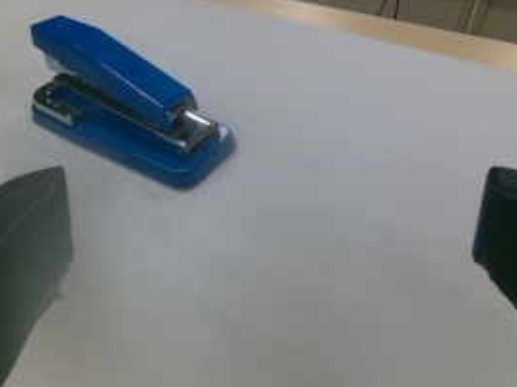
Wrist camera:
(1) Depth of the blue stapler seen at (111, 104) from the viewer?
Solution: 9.4 inches.
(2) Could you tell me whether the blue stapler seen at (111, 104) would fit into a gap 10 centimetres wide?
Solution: Yep.
